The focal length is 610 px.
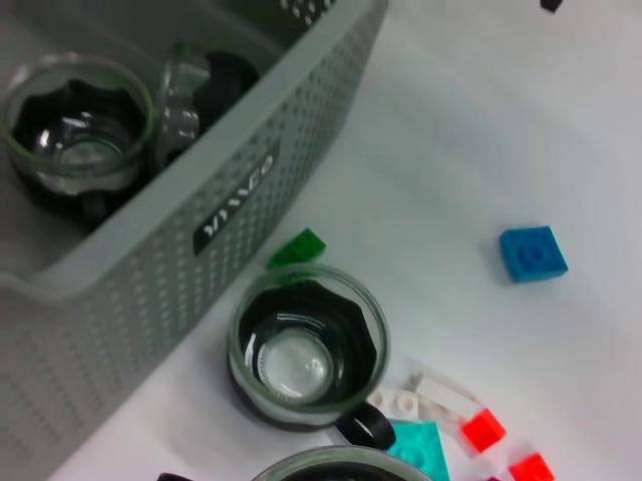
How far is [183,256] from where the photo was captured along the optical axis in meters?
0.23

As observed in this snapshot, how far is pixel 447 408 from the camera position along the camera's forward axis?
317mm

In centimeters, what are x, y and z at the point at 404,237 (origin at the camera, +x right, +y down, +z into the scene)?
(5.6, -0.4, 37.6)

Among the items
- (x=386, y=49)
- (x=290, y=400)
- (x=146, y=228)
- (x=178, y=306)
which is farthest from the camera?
(x=386, y=49)

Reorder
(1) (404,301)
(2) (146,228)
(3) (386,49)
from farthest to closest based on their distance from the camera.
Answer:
(3) (386,49) → (1) (404,301) → (2) (146,228)

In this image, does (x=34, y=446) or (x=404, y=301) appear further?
(x=404, y=301)

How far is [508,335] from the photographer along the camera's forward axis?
0.36 metres

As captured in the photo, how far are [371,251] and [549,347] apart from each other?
11.6 centimetres

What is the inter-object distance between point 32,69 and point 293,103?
0.566ft

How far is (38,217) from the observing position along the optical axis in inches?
13.36

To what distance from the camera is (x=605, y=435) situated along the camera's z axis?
337 mm

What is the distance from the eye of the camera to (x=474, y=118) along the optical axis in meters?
0.44

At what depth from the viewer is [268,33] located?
42.3 cm

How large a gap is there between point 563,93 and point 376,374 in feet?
0.98

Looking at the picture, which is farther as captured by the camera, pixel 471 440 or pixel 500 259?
pixel 500 259

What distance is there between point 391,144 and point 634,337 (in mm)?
191

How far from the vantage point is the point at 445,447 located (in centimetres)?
31.8

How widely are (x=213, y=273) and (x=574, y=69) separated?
0.35 metres

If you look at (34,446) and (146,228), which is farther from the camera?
(34,446)

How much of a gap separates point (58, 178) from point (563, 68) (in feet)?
1.24

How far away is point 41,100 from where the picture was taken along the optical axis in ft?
1.11

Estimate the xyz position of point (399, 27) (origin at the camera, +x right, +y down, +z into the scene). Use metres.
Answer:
(0.065, -0.165, 0.467)

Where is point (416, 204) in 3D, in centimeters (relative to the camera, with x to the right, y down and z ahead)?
(6.6, -2.5, 39.0)
